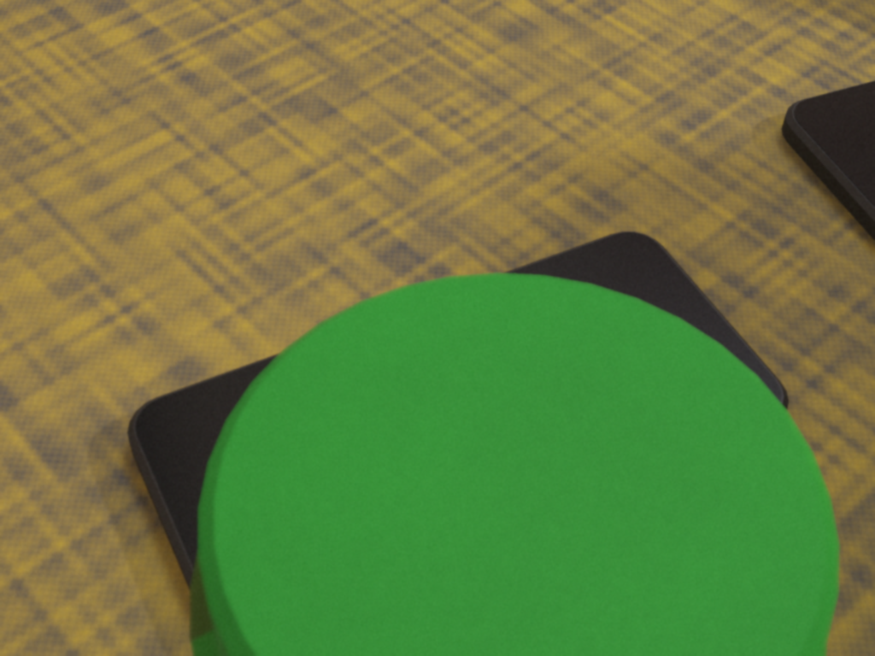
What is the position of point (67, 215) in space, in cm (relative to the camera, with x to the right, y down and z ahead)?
(-9.9, -3.0, 33.4)

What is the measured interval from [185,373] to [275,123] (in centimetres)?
9.4

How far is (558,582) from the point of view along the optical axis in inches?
5.36

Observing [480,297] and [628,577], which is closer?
[628,577]

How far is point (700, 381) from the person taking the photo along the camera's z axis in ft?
0.509

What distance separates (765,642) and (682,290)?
184mm

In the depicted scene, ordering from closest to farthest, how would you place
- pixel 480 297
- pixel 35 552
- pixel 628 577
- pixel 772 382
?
pixel 628 577 → pixel 480 297 → pixel 35 552 → pixel 772 382

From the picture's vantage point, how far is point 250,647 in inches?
5.13

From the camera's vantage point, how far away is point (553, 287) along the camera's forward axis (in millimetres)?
165

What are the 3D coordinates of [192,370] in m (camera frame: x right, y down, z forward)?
(-0.059, 0.010, 0.300)

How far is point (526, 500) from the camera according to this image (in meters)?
0.143

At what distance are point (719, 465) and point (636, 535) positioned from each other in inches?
0.57

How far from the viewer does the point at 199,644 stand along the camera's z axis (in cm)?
15.1

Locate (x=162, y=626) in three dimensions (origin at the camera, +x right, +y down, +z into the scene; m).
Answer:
(-0.056, 0.061, 0.255)

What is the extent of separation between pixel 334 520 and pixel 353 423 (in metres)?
0.014

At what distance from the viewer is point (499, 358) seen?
0.157 meters

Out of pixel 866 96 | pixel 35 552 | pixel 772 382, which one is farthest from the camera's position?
pixel 866 96

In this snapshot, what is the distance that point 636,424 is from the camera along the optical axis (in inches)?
5.92

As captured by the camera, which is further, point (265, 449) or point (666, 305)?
point (666, 305)

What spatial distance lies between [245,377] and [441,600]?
161mm

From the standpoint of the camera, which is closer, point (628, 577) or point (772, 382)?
point (628, 577)

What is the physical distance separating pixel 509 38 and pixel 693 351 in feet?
0.820

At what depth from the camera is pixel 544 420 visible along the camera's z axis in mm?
151
